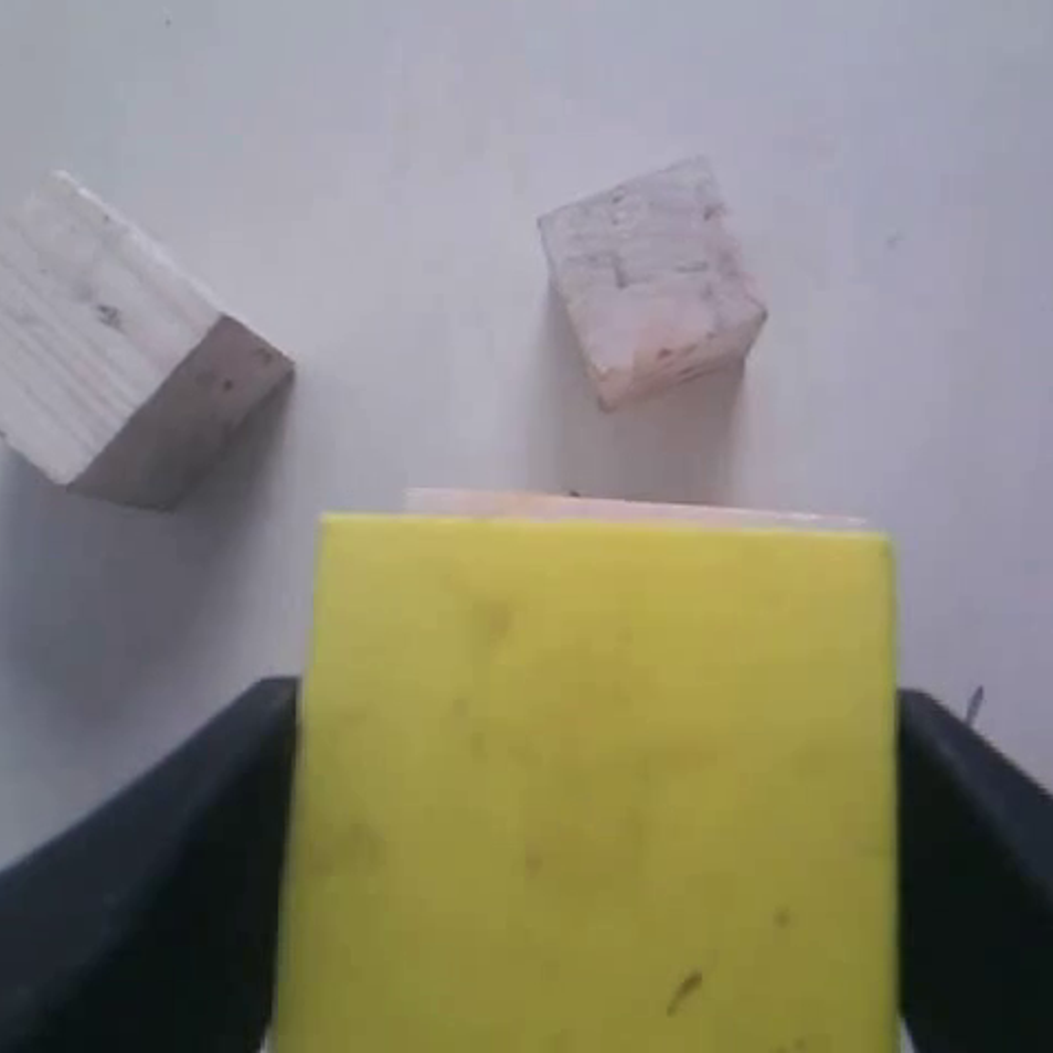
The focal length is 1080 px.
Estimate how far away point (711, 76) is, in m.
0.280
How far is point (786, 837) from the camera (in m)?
0.106
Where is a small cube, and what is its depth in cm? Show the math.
Pixel: (652, 281)
Edge pixels: (571, 315), (738, 251)
Span in pixels = sqrt((738 - 571)**2 + (315 - 251)**2) = 179 px
Actual span ~ 3.8 cm
Distance = focal length * actual span / span in pixels = 1080 * 3.8 / 179 = 22.9 cm
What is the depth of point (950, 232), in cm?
27.2
